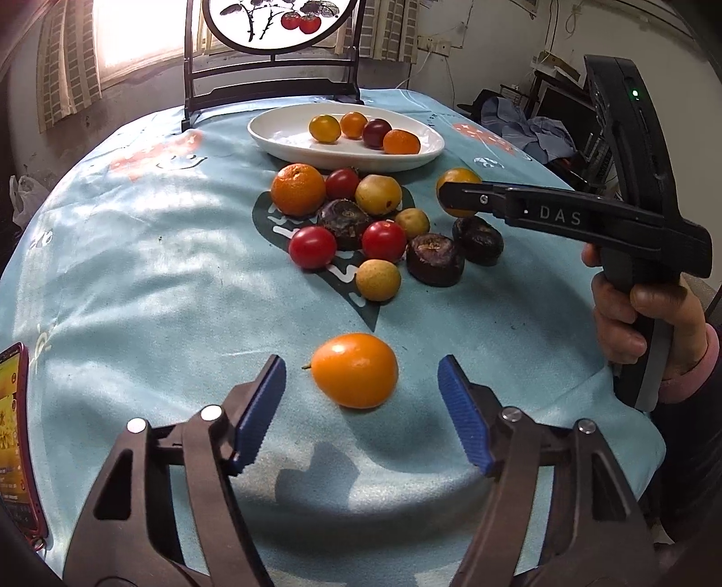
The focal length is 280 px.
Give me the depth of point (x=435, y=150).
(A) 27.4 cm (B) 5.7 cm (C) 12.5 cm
(A) 27.4 cm
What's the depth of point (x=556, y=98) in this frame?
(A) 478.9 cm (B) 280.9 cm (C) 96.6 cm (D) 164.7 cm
(C) 96.6 cm
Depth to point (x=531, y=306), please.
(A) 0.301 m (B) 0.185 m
(B) 0.185 m
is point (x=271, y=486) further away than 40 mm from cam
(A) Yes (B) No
(A) Yes
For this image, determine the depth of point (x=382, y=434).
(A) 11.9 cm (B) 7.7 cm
(A) 11.9 cm
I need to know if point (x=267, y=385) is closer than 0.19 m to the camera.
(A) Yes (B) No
(A) Yes
